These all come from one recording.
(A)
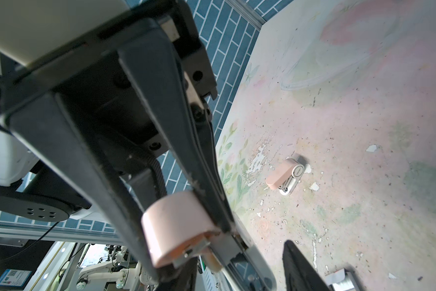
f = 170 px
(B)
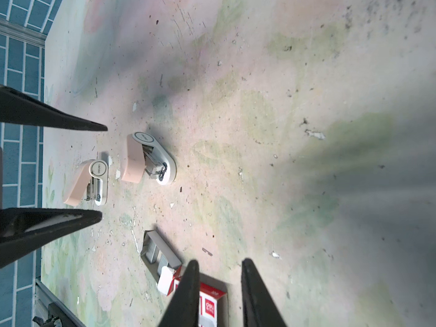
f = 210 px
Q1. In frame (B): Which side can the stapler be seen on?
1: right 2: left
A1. 2

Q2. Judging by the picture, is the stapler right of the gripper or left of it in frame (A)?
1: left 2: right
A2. 2

